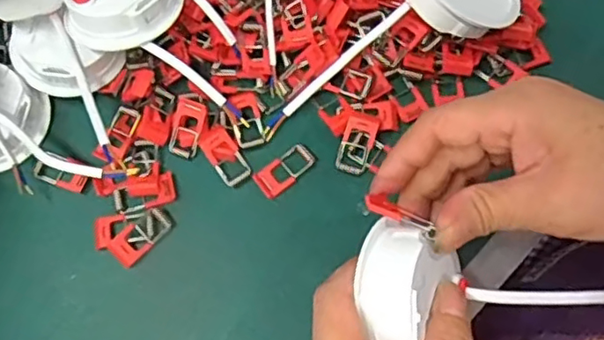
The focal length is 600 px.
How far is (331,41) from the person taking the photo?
37.1cm

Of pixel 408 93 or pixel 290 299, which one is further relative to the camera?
pixel 408 93

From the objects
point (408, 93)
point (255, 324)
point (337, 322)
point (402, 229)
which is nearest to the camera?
point (337, 322)

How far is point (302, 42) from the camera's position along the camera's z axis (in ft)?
1.206

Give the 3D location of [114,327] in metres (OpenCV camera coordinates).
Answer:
(-0.105, 0.088, 0.335)

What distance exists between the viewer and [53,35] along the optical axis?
0.358 m

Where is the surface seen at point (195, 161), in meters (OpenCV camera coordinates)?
(-0.064, -0.005, 0.361)

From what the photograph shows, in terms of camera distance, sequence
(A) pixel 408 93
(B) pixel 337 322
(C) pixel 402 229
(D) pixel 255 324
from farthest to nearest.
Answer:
(A) pixel 408 93 > (D) pixel 255 324 > (C) pixel 402 229 > (B) pixel 337 322

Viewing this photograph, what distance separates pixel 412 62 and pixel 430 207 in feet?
0.348

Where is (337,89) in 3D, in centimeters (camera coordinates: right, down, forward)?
(2.2, -4.9, 36.6)

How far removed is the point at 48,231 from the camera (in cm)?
35.4

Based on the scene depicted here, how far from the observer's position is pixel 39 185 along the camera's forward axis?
0.362 metres

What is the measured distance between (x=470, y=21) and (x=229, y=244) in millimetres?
181

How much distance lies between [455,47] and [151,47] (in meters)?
0.181

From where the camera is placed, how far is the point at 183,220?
0.348m

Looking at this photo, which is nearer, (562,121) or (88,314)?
(562,121)

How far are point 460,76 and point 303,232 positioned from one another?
0.134 metres

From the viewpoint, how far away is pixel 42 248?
352 millimetres

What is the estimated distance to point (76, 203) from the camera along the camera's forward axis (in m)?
0.358

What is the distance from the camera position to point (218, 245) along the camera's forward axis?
343 millimetres

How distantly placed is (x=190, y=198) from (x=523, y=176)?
18.7 cm

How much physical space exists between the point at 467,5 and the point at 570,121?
0.368 feet

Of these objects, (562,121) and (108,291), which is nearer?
(562,121)
